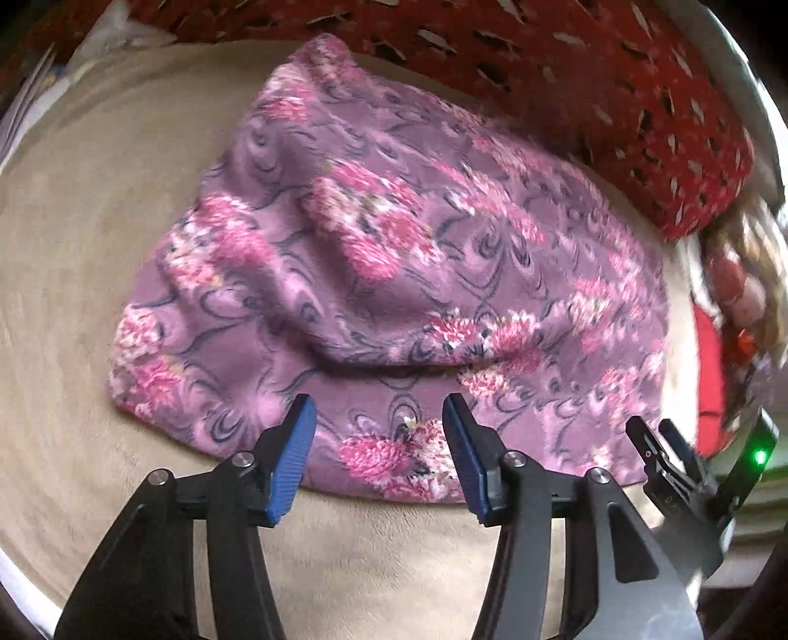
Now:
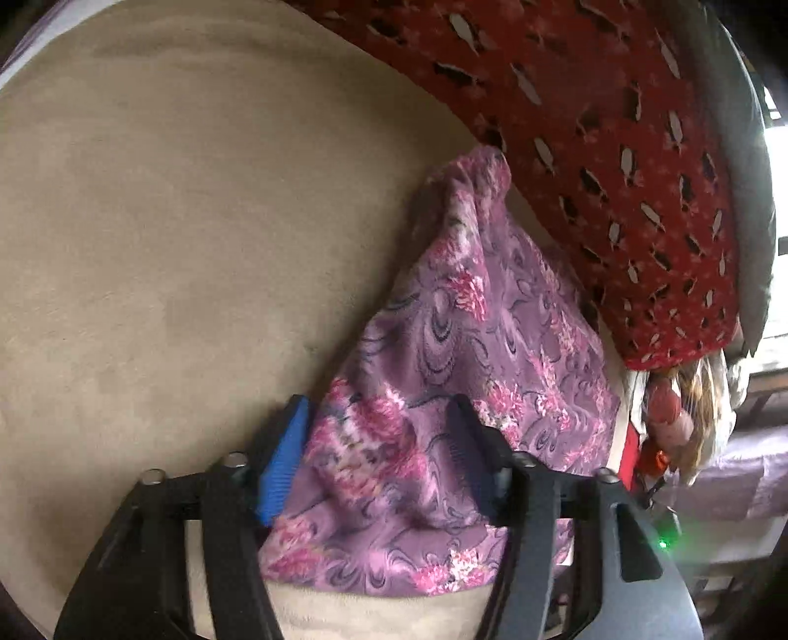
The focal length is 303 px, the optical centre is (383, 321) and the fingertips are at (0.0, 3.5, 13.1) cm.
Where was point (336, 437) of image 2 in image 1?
[175, 235]
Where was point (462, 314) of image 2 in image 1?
[278, 122]
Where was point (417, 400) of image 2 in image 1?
[262, 203]
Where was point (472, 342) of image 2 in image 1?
[293, 135]
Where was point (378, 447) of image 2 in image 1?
[206, 231]
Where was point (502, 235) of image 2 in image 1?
[364, 87]
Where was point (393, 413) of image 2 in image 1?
[221, 203]
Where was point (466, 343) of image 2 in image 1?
[288, 139]
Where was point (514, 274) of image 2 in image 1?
[391, 109]
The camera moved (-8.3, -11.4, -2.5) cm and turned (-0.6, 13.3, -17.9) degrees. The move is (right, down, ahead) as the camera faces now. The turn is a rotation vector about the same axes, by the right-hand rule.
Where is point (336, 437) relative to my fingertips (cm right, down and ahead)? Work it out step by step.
Same point in image 1: (175, 235)
Lens distortion: too large to triangulate
Depth ~ 11.2 cm
Right of the camera ~ -1.9 cm
Down from the camera ~ 4.6 cm
Offset = (right, down, depth) - fingertips = (-1.9, 4.6, 11.2) - (0.0, 3.5, 13.1) = (-1.9, 1.1, -1.9) cm
Between the fingers? yes
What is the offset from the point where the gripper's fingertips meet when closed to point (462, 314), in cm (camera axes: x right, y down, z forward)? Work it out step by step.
Same point in image 1: (278, 122)
Lens distortion: too large to triangulate
Depth ~ 14.0 cm
Right of the camera = (x - centre x) * depth / focal length = (462 - 383) * 14.0 / 303 = 3.7 cm
Down from the camera = (y - centre y) * depth / focal length = (314 - 321) * 14.0 / 303 = -0.3 cm
Offset = (right, down, depth) - fingertips = (3.7, -0.3, 14.0) - (0.0, 3.5, 13.1) = (3.7, -3.8, 0.9) cm
Between the fingers? no
